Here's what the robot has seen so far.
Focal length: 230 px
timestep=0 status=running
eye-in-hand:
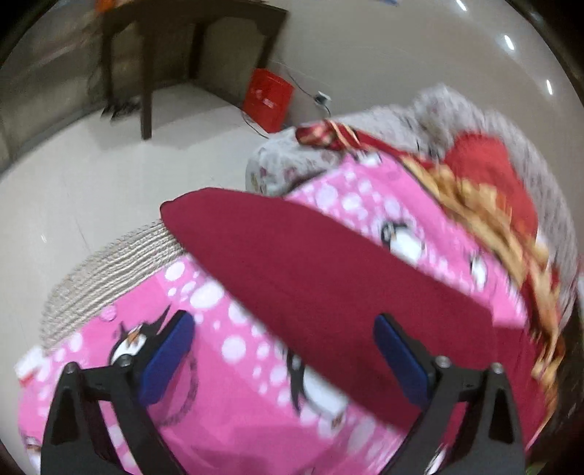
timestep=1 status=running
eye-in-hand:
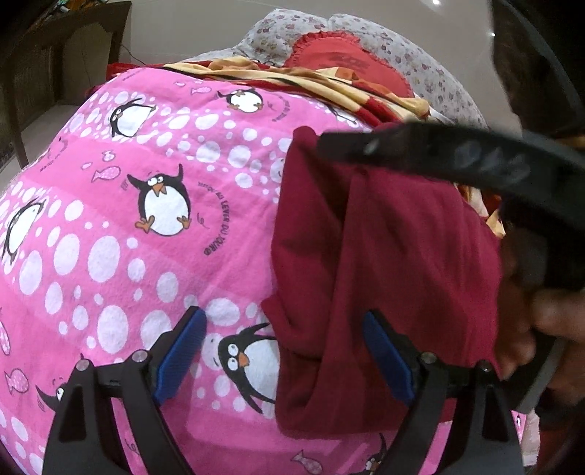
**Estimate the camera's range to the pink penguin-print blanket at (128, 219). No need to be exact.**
Approx. 10 cm

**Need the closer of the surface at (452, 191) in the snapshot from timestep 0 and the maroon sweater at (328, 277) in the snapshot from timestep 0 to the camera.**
The maroon sweater at (328, 277) in the snapshot from timestep 0

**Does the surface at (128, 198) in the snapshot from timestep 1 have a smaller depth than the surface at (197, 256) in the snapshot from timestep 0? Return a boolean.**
True

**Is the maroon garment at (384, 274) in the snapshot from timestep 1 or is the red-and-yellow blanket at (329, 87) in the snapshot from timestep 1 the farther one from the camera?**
The red-and-yellow blanket

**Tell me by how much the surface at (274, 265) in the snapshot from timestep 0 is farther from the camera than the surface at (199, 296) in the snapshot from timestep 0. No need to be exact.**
Approx. 2 cm

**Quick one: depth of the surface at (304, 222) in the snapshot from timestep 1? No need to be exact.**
Approx. 13 cm

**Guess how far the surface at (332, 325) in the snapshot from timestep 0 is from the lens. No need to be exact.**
Approx. 12 cm

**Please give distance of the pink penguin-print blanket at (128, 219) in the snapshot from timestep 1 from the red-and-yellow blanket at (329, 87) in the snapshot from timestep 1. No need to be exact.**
Approx. 27 cm

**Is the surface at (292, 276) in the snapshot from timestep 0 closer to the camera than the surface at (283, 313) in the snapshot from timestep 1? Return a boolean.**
False

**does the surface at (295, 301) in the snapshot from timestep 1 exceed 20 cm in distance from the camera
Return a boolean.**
False

